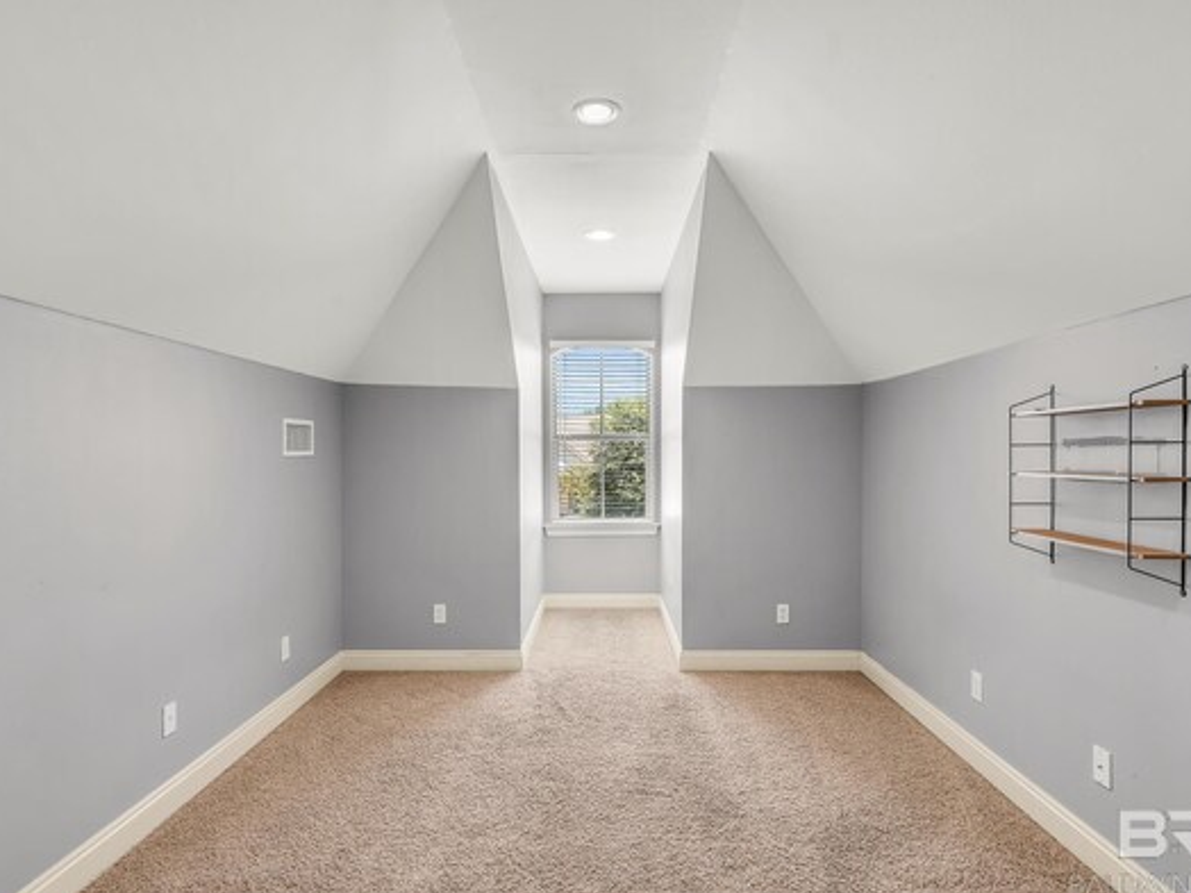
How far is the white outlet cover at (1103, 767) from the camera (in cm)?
212.7
